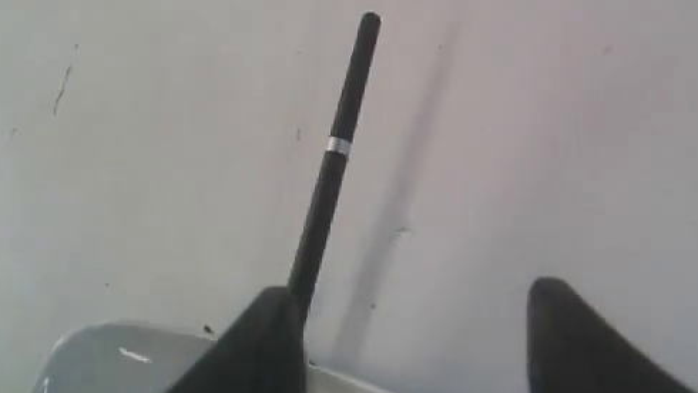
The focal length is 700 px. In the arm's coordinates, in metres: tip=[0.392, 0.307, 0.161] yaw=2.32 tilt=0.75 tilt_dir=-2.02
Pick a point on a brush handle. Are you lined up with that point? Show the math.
Brush handle: at (306, 265)
Going straight down, the gripper lands at: (527, 375)
Error right in the image ≈ -0.090 m
Error up in the image ≈ 0.044 m
Image right, in the arm's axes = (cos(yaw), sin(yaw)) = (cos(2.32), sin(2.32)) = (-0.681, 0.732)
Image up, in the arm's axes = (-sin(yaw), cos(yaw)) = (-0.732, -0.681)
Move = error right × image right + error up × image up = -0.090 × (-0.681, 0.732) + 0.044 × (-0.732, -0.681) = (0.029, -0.096) m
New position = tip + move = (0.392, 0.307) + (0.029, -0.096) = (0.421, 0.211) m
Length of the move = √(0.029² + (-0.096)²) = 0.100 m
Lined up (within 0.02 m)? 0.100 ≥ 0.02, so no
